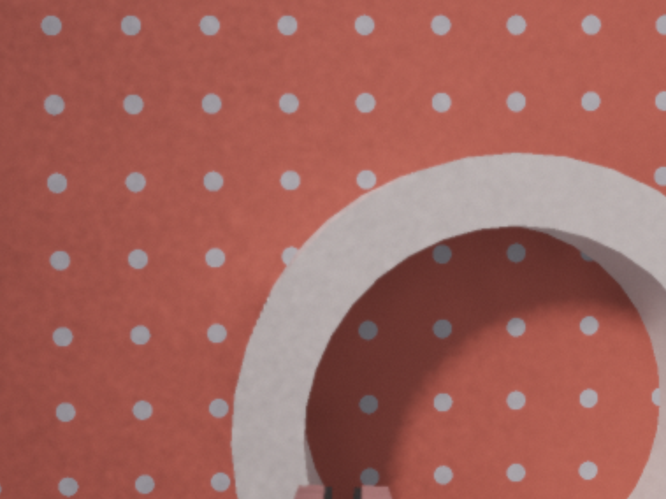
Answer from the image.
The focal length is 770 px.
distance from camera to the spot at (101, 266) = 15.7cm.
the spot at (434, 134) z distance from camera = 15.8cm.
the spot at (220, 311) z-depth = 15.8cm.
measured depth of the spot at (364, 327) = 16.0cm.
